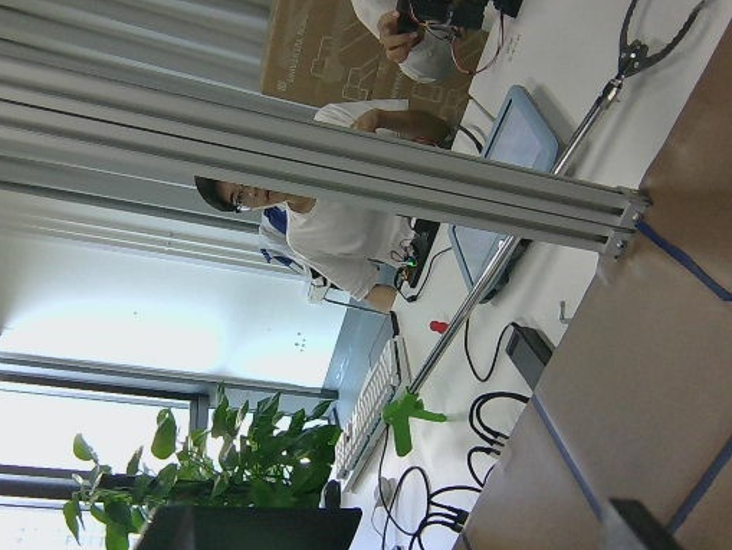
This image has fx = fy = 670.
Of point (521, 444) and point (238, 15), the lower depth value goes to point (521, 444).
Of point (561, 113) and point (491, 546), the lower depth value goes to point (491, 546).
Of point (473, 262) and point (222, 32), the lower depth value goes to point (473, 262).
Between point (222, 32) and point (521, 444), the distance is 115 inches.
The depth of point (491, 498) is 33 inches.
